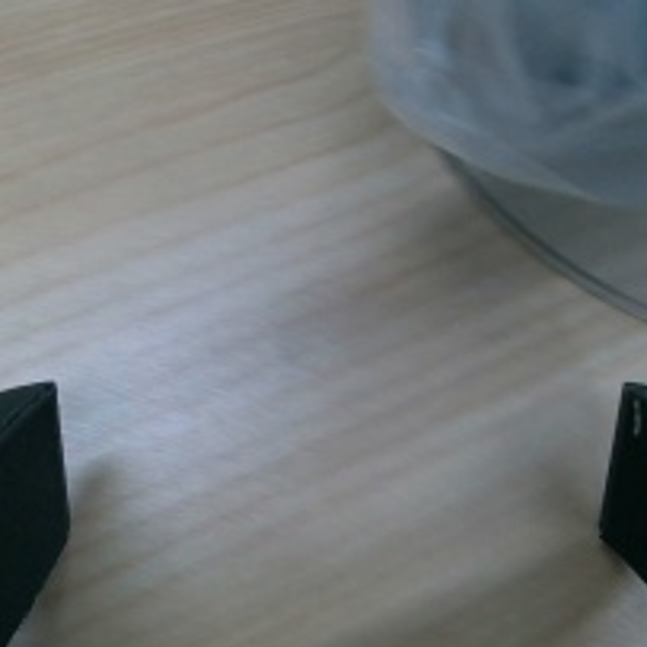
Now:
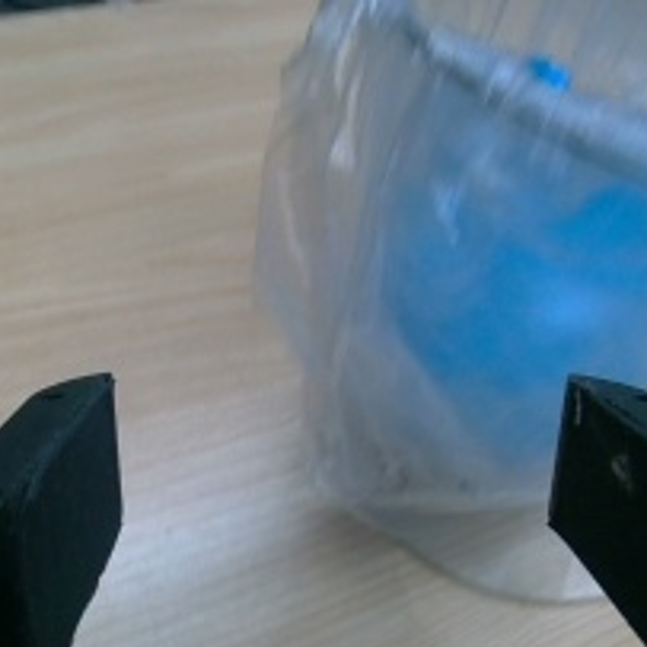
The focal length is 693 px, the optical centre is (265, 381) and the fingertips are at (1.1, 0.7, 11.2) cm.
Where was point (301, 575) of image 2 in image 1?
[372, 336]
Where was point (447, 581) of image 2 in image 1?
out of view
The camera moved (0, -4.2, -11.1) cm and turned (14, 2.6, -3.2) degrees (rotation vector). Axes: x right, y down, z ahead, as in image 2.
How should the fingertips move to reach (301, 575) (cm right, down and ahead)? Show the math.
Same point in image 1: (372, 336)
Lens distortion: small
With the camera's turn undone = (372, 336) rotated by (-14, -2.6, 3.2) degrees = (339, 512)
Shift in y = 512 - 575 = -63 px
Pixels from centre = 512 - 381 = 131 px
Depth = (focal length * move down - pixels from centre * move ahead) / shift = (693 * (-4.2) - 131 * (-11.1)) / (-63) = (-2910.6 - (-1454.1)) / (-63) = -1456.5 / (-63) = 23.1 cm
Right of the camera = (x - centre x) * depth / focal length = (301 - 265) * 23.1 / 693 = 1.2 cm
Down from the camera = (y - centre y) * depth / focal length = (575 - 381) * 23.1 / 693 = 6.5 cm
Offset = (right, down, depth) - fingertips = (1.2, 6.5, 23.1) - (1.1, 0.7, 11.2) = (0.1, 5.8, 11.9) cm
If I closed now, would that point be between the fingertips? no
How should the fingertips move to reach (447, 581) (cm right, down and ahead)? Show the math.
Same point in image 1: out of view, so can't triangulate
Estimated depth: about 22.6 cm
Right of the camera = (x - centre x) * depth / focal length = (447 - 265) * 22.6 / 693 = 5.9 cm
Down from the camera = (y - centre y) * depth / focal length = (581 - 381) * 22.6 / 693 = 6.5 cm
Offset = (right, down, depth) - fingertips = (5.9, 6.5, 22.6) - (1.1, 0.7, 11.2) = (4.8, 5.8, 11.4) cm
If I closed now, would that point be between the fingertips? no
